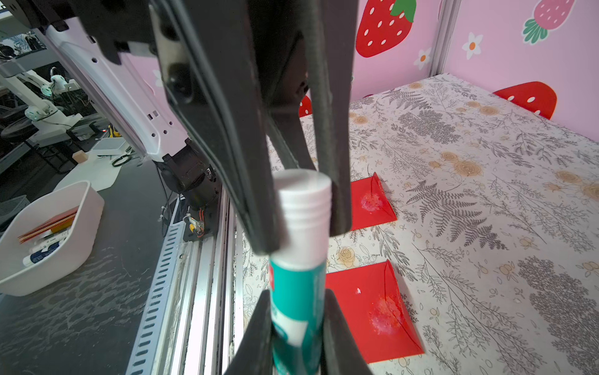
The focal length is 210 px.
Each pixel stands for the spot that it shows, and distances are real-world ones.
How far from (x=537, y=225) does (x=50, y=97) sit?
1.632 meters

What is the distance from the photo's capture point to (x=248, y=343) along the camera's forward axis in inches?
2.63

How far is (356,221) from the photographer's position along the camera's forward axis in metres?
0.393

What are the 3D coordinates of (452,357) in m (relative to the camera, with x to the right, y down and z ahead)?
(0.185, 0.191, 0.247)

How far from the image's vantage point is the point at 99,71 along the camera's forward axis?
11.81 inches

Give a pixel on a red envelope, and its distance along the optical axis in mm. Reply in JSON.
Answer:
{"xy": [369, 308], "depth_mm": 296}

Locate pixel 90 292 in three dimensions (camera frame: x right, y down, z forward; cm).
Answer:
(-39.3, 19.4, 40.1)

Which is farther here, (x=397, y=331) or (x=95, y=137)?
(x=95, y=137)

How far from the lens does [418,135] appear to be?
1.709 ft

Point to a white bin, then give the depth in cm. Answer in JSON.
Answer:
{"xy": [48, 233], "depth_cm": 50.2}

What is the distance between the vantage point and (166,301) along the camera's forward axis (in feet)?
1.182

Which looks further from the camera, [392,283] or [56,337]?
[56,337]

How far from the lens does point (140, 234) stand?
1.562 ft

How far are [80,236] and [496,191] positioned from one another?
833mm

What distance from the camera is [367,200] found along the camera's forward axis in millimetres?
418

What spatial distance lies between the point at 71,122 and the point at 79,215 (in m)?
0.890

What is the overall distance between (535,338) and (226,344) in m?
0.388

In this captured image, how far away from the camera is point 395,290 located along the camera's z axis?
303mm

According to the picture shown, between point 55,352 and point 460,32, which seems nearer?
point 55,352
